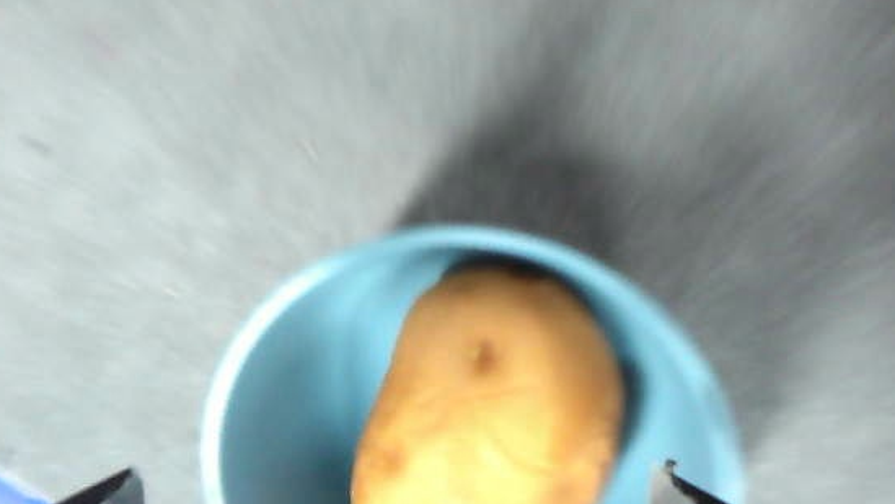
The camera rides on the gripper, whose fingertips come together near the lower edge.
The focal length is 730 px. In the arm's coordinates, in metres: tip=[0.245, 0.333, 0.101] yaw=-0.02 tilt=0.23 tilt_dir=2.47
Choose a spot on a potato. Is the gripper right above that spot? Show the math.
Potato: at (488, 449)
Going straight down, the gripper lands at: (432, 431)
Gap right in the image ≈ 0.012 m
Gap up in the image ≈ -0.003 m
Image right, in the arm's axes = (cos(yaw), sin(yaw)) = (cos(-0.02), sin(-0.02)) = (1.000, -0.020)
Image up, in the arm's axes = (-sin(yaw), cos(yaw)) = (0.020, 1.000)
Move = gap right × image right + gap up × image up = 0.012 × (1.000, -0.020) + (-0.003) × (0.020, 1.000) = (0.012, -0.003) m
Goal = tip + move = (0.245, 0.333) + (0.012, -0.003) = (0.257, 0.330) m
Distance to move = √(0.012² + (-0.003)²) = 0.012 m
Lined up (within 0.02 m)? 0.012 < 0.02, so yes
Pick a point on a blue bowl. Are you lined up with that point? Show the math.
Blue bowl: at (300, 372)
Going straight down, the gripper lands at: (432, 431)
Gap right in the image ≈ -0.038 m
Gap up in the image ≈ 0.004 m
Image right, in the arm's axes = (cos(yaw), sin(yaw)) = (cos(-0.02), sin(-0.02)) = (1.000, -0.020)
Image up, in the arm's axes = (-sin(yaw), cos(yaw)) = (0.020, 1.000)
Move = gap right × image right + gap up × image up = -0.038 × (1.000, -0.020) + 0.004 × (0.020, 1.000) = (-0.038, 0.005) m
Goal = tip + move = (0.245, 0.333) + (-0.038, 0.005) = (0.207, 0.338) m
Distance to move = √((-0.038)² + 0.005²) = 0.038 m
Lined up (within 0.02 m)? 0.038 ≥ 0.02, so no
